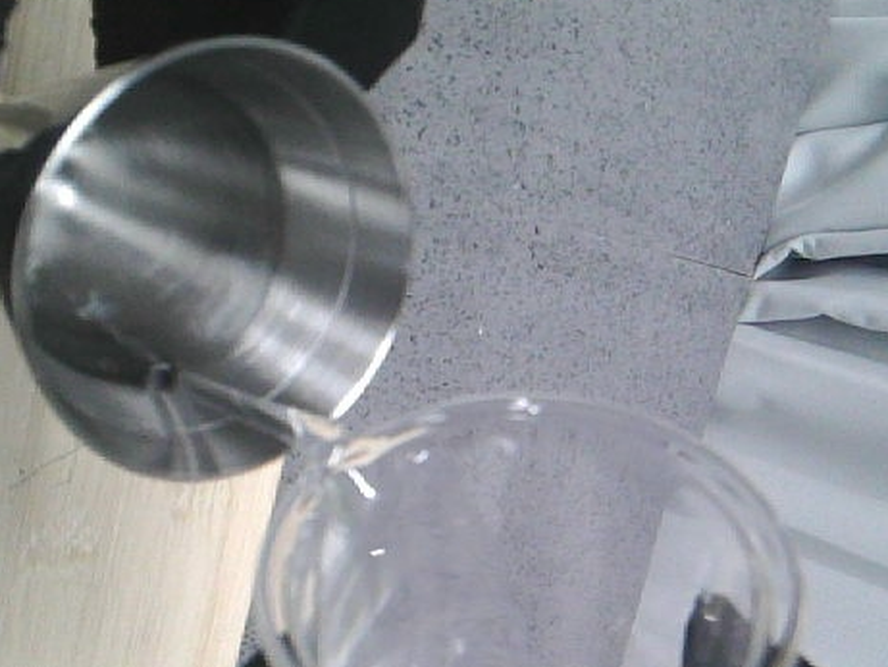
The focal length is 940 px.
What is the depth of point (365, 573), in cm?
9.0
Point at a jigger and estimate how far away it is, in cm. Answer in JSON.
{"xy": [216, 241], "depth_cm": 11.2}
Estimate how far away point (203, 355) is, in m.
0.116
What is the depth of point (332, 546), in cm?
8.6
